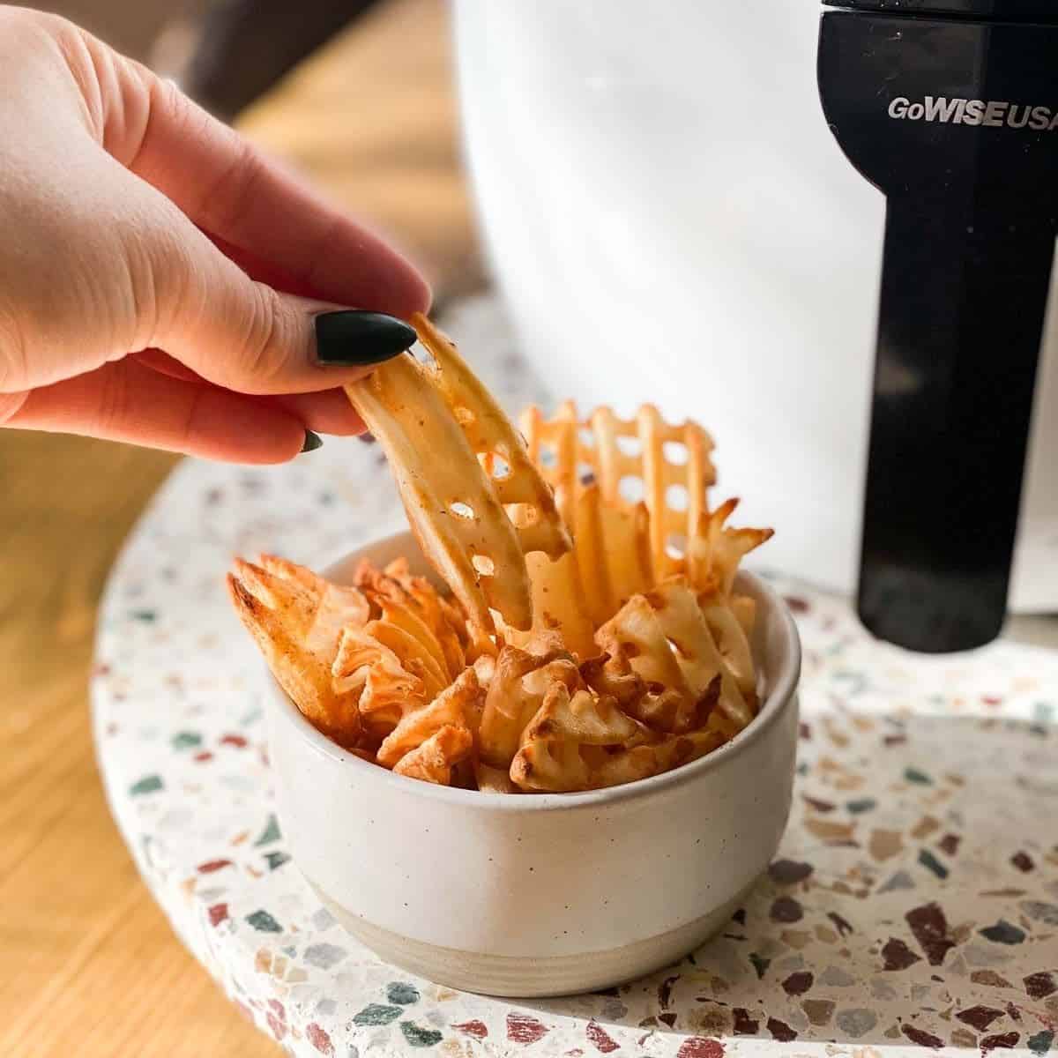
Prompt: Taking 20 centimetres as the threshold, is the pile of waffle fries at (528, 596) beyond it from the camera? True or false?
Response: True

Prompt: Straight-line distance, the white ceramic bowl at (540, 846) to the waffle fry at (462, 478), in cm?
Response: 7.1 centimetres

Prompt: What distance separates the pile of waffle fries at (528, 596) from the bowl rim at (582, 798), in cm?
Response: 4.4 centimetres

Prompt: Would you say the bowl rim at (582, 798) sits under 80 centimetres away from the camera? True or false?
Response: True

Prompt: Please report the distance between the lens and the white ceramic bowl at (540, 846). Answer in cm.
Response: 41.0 centimetres

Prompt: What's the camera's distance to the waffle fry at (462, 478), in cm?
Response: 42.1 centimetres

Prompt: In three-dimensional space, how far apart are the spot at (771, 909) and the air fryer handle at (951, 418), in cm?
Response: 11.5 centimetres

